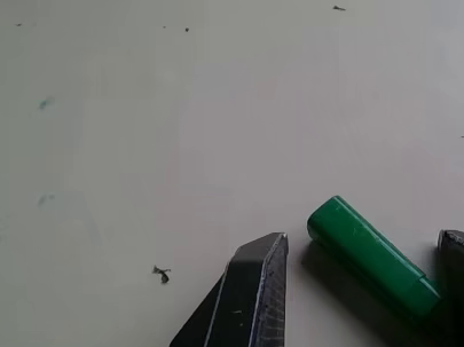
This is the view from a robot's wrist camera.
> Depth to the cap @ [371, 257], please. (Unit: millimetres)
96 millimetres
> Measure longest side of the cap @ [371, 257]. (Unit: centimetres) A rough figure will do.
3 centimetres
